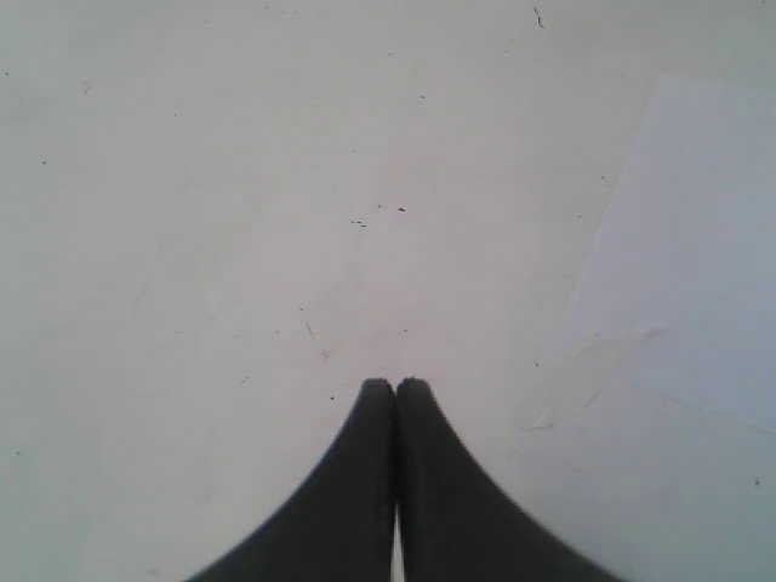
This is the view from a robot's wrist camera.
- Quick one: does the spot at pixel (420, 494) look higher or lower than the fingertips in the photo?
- Lower.
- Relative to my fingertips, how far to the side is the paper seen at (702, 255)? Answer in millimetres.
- Right by 145 millimetres.
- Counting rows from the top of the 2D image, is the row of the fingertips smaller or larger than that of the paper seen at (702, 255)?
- Larger.
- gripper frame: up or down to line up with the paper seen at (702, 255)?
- Down.
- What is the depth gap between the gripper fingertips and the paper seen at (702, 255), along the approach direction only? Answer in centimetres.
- 16.2 centimetres.
